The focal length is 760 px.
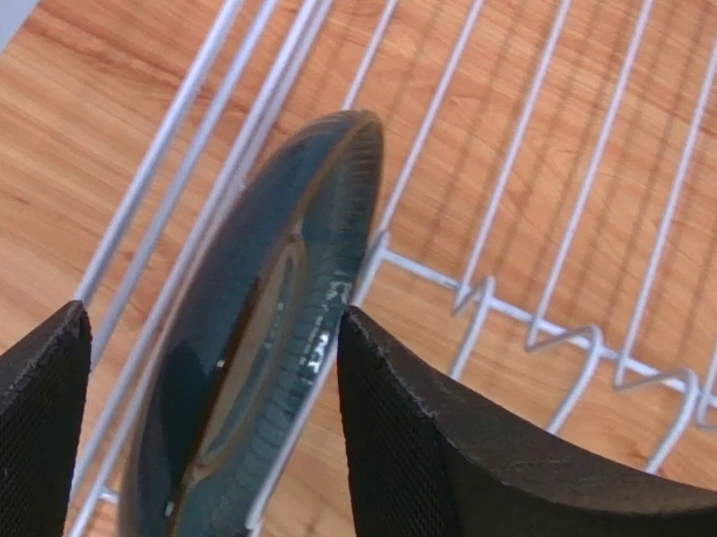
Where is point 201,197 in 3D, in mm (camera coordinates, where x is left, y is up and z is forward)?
(59, 26, 277)

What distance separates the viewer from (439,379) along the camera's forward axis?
11.1cm

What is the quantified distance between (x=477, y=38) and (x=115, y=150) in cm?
15.2

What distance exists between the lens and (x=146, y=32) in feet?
0.931

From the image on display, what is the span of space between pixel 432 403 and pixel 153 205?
0.196 m

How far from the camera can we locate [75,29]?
0.277 m

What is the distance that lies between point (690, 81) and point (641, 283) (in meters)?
0.090

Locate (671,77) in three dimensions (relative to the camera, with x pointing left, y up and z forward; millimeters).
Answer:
(-125, 79, 335)

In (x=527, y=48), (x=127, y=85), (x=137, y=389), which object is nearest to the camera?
(x=137, y=389)

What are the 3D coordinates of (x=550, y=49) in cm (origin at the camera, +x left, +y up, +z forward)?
(-7.5, 8.8, 32.0)

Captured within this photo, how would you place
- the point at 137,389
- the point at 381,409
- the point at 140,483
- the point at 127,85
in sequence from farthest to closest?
1. the point at 127,85
2. the point at 137,389
3. the point at 140,483
4. the point at 381,409

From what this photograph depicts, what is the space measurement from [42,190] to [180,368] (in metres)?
0.155

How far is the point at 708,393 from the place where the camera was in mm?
308

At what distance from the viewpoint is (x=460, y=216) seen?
0.300 metres

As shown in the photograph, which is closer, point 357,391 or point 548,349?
point 357,391

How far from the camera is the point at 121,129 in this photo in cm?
27.4

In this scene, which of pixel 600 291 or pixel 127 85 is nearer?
pixel 127 85

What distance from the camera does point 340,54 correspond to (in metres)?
0.301

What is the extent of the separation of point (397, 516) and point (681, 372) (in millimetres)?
234

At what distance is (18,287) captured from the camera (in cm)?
25.5

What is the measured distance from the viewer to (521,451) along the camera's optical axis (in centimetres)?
8.6

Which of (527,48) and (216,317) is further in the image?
(527,48)

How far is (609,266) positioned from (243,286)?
7.98 inches
